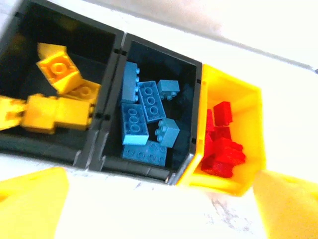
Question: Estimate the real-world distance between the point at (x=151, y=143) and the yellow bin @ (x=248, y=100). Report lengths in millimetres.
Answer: around 186 mm

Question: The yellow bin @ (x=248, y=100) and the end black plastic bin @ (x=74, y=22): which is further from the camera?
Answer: the yellow bin

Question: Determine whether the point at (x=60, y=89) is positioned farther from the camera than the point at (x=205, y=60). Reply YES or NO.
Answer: NO

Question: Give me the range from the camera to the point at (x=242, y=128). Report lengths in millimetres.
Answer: around 329 mm

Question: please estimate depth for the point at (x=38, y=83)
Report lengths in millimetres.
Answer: around 265 mm

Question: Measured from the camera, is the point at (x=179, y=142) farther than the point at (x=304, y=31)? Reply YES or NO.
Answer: NO

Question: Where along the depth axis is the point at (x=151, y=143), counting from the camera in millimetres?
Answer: around 283 mm

